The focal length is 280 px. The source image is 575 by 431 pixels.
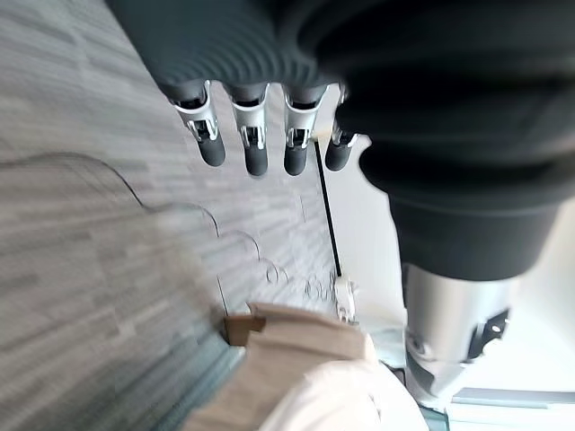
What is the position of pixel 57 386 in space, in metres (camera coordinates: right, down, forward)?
(-0.464, 0.305, 0.549)

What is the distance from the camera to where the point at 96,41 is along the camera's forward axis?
70.0 centimetres

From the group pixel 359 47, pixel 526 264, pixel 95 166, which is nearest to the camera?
pixel 359 47

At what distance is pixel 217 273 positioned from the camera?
1038 mm

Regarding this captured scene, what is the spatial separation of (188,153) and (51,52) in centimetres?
42.1

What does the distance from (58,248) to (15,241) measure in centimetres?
7.1

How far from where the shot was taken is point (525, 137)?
6.1 centimetres

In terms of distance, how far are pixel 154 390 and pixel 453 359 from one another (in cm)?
83.1

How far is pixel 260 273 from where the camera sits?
131.9 centimetres

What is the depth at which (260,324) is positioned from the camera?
108.0cm

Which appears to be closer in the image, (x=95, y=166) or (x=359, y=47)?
(x=359, y=47)

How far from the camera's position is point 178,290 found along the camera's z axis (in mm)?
858

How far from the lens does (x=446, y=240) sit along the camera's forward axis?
0.090 metres

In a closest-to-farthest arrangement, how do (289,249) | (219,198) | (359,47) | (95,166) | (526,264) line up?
1. (359,47)
2. (526,264)
3. (95,166)
4. (219,198)
5. (289,249)

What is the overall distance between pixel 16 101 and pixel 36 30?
0.566 ft

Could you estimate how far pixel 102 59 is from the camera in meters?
0.714

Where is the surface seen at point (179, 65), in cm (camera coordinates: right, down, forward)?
(-3.6, -5.2, 8.9)

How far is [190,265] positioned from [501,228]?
0.935 meters

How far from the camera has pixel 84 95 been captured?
2.173 ft

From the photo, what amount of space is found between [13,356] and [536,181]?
2.434 feet

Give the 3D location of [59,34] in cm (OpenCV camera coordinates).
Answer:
(-52.2, -44.0, 62.1)

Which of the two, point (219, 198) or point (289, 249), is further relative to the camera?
point (289, 249)

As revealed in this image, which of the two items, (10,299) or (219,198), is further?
(219,198)
